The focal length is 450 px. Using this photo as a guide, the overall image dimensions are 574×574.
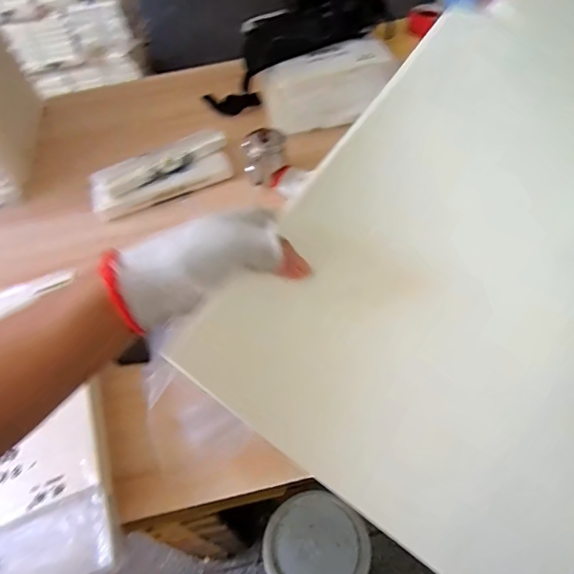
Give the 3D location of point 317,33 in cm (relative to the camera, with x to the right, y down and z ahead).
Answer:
(7.2, -60.0, 106.2)

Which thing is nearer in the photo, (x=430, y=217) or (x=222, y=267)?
(x=222, y=267)

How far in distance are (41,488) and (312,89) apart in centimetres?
86.4

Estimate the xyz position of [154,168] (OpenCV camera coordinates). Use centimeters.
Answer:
(-27.6, -24.6, 93.2)

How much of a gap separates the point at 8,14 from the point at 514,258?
251.6cm

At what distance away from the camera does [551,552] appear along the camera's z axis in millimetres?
245

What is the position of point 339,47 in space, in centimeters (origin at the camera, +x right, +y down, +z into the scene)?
(12.7, -57.3, 107.4)

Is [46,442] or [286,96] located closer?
[46,442]

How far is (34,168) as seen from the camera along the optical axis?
1024 mm

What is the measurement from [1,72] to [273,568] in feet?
4.30

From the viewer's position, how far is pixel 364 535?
105.2 cm

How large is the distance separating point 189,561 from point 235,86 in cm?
127.5

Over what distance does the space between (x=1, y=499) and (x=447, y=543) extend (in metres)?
0.52

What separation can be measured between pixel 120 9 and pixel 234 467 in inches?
90.64

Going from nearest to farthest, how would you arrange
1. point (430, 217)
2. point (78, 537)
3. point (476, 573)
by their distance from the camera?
point (476, 573) → point (430, 217) → point (78, 537)

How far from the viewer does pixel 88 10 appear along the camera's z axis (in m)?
2.12

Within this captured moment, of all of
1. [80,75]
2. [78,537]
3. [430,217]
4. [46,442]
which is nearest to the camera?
[430,217]

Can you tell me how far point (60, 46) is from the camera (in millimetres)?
2173

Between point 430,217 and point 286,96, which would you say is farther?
point 286,96

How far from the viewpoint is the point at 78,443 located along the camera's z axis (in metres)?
0.56

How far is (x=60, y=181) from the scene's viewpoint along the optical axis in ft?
3.33

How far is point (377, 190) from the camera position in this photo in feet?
1.06

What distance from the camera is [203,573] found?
120.6 centimetres
